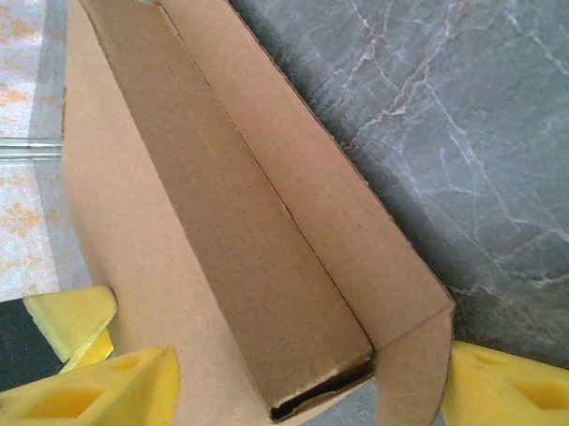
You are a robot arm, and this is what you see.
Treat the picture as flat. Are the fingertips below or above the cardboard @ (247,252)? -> Below.
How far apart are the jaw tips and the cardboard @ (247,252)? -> 0.033 m.
